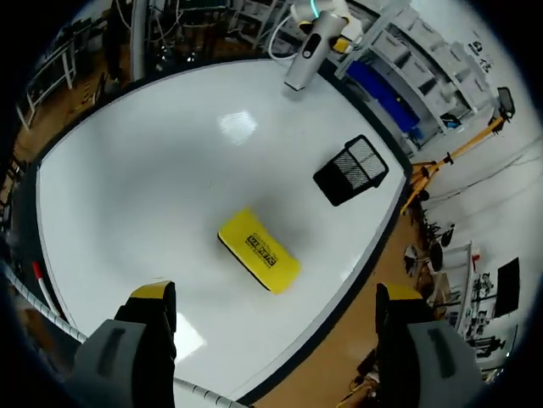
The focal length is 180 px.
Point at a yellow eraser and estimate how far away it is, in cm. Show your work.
Position in the image: (243, 235)
Edge pixels: (230, 219), (289, 284)
Span in pixels = sqrt((289 - 230)**2 + (284 - 219)**2) = 88 px
Real span ~ 10.9 cm
Distance = focal length * real span / span in pixels = 180 * 10.9 / 88 = 22.3 cm
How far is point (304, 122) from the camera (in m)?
0.363
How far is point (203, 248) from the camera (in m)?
0.213
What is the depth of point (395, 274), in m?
1.398
